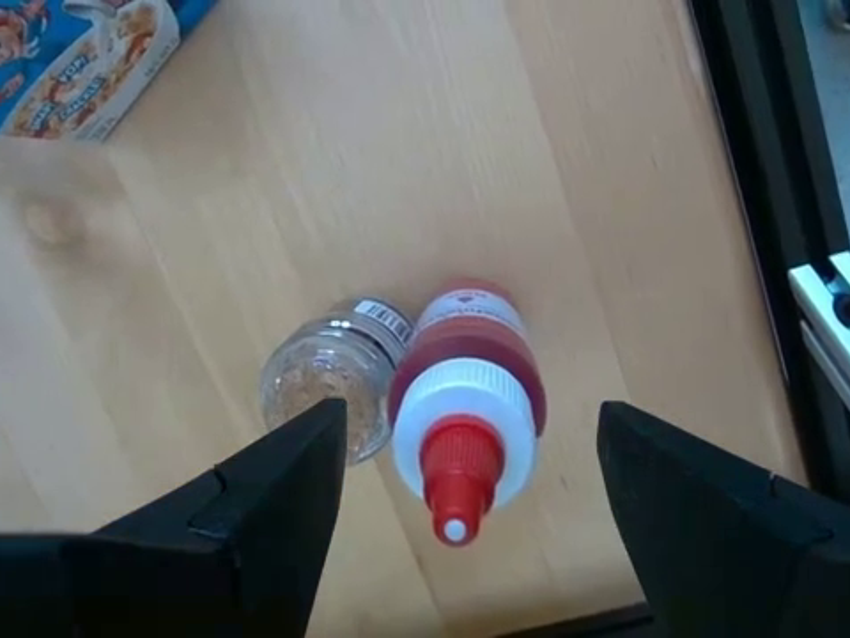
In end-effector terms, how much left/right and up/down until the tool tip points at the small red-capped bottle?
left by 0.1 cm / up by 0.8 cm
